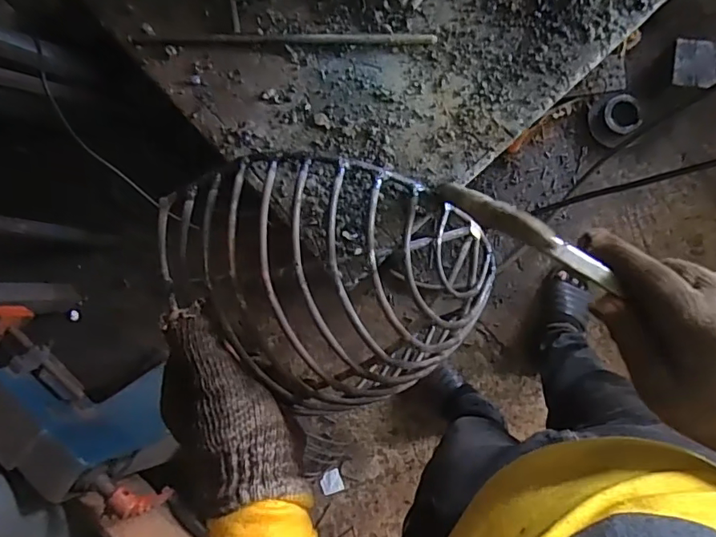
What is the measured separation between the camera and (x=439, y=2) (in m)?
0.340

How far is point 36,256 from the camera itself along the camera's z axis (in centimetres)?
139.6

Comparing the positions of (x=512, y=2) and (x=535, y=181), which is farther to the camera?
(x=535, y=181)

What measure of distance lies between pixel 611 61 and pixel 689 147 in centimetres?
33.0

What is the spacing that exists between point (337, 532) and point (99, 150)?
3.518 ft

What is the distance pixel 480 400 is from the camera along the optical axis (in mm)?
1117

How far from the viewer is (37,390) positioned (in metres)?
0.958

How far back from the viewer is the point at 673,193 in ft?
3.839

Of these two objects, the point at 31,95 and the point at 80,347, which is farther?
the point at 80,347

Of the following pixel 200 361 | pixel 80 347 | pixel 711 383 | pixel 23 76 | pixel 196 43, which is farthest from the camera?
pixel 80 347

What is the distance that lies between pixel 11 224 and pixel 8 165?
0.382m

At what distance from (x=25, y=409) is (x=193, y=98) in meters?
0.775

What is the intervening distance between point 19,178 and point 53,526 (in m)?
0.874

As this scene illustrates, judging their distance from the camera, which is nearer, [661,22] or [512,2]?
[512,2]

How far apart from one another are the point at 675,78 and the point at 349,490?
118.0cm

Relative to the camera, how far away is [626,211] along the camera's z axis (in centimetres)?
117.8

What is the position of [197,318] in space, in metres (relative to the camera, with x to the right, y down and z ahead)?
(-0.098, 0.031, 0.325)

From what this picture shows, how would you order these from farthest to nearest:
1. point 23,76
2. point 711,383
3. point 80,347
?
point 80,347, point 23,76, point 711,383

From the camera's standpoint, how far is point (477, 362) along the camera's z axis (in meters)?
1.209

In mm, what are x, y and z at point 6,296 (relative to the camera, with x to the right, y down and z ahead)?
(-739, 59, 1134)

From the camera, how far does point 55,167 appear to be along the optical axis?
132.0cm

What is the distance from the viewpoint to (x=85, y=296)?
1.423 meters

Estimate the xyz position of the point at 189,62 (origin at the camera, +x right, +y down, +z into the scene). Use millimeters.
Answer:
(-113, -138, 355)
